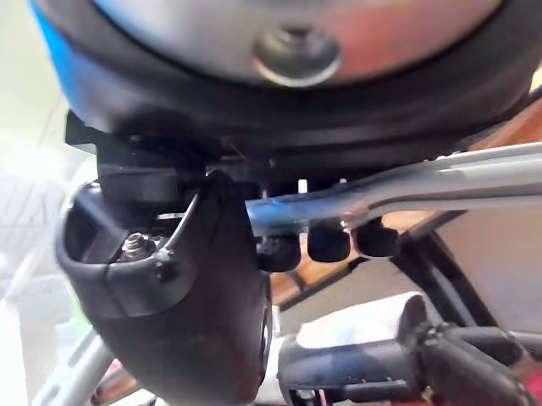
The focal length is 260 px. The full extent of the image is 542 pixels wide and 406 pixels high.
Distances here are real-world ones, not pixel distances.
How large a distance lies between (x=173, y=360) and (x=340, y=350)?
4.62 inches

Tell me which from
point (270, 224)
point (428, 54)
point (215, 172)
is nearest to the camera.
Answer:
point (428, 54)

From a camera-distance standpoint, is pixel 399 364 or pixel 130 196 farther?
pixel 399 364

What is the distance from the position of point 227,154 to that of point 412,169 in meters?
0.06

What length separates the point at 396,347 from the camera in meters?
0.13

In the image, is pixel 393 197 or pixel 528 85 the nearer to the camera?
pixel 528 85

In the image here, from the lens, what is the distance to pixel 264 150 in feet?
0.21

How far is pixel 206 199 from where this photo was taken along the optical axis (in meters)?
0.07

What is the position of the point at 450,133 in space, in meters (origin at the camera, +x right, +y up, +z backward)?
(0.042, 0.018, -0.062)

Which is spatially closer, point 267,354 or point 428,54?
point 428,54

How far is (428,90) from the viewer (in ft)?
0.17

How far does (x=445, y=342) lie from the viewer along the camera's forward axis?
0.413ft

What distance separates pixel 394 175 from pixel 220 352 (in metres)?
0.08

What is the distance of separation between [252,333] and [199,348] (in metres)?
0.03

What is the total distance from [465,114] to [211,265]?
6.9 cm

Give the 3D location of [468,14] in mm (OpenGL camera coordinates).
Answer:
(32, 32, -42)

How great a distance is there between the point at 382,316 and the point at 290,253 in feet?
0.29

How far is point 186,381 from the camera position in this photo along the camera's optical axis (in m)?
0.07

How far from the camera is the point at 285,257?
103 mm

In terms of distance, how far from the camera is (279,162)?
0.228 ft

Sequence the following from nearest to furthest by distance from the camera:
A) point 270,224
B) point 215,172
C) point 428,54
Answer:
point 428,54, point 215,172, point 270,224

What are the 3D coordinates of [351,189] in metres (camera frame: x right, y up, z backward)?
(0.027, 0.006, -0.090)

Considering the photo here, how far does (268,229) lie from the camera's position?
0.10 meters
